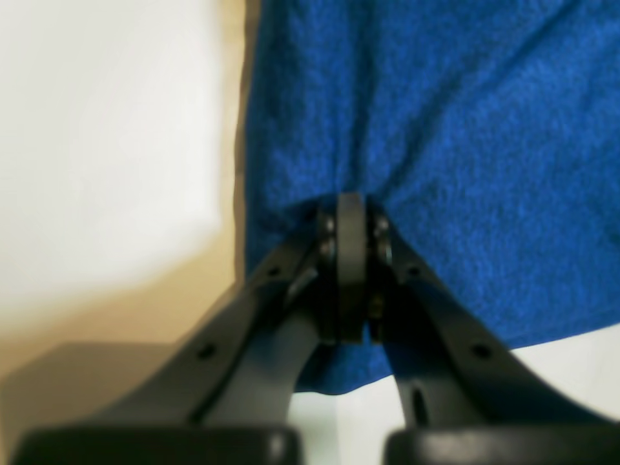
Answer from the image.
Q: Which is at less depth: pixel 472,265 or pixel 26,419? Use a full sentence.
A: Between pixel 472,265 and pixel 26,419, the one closer to the camera is pixel 26,419.
Q: Pixel 271,376 or pixel 41,338, farther from camera? Use a full sentence.
A: For pixel 271,376 versus pixel 41,338, the deeper object is pixel 41,338.
Q: What's the camera's distance to pixel 51,164 (cm)? Use a full sentence.
A: Pixel 51,164 lies at roughly 10.8 centimetres from the camera.
Q: i need the depth for pixel 84,159
Use cm. Use a full sentence.
A: Pixel 84,159 sits 11.0 centimetres from the camera.
Q: How far away from the viewer does pixel 285,194 sit (cm)? Use a full sentence.
A: The range from the camera to pixel 285,194 is 11.5 centimetres.
